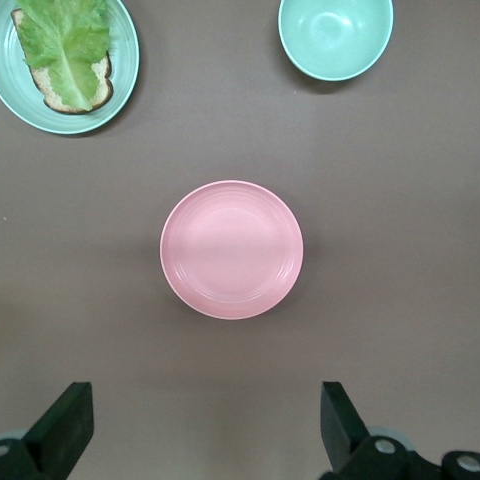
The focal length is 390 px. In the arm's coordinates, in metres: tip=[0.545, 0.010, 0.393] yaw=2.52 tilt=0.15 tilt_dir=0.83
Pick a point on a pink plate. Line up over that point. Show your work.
Pink plate: pixel (232, 237)
Where the gripper would land: (229, 223)
Offset right in the image ≈ 0.004 m
Offset up in the image ≈ -0.021 m
Image right, in the arm's axes = (cos(yaw), sin(yaw)) = (cos(2.52), sin(2.52)) = (-0.813, 0.582)
Image up, in the arm's axes = (-sin(yaw), cos(yaw)) = (-0.582, -0.813)
Move = offset right · image right + offset up · image up = 0.004 · (-0.813, 0.582) + (-0.021) · (-0.582, -0.813) = (0.009, 0.019) m
Target = tip + move = (0.545, 0.010) + (0.009, 0.019) = (0.554, 0.029) m
Distance to move = √(0.009² + 0.019²) = 0.021 m
Lined up to begin with (within 0.02 m)? 0.021 ≥ 0.02, so no
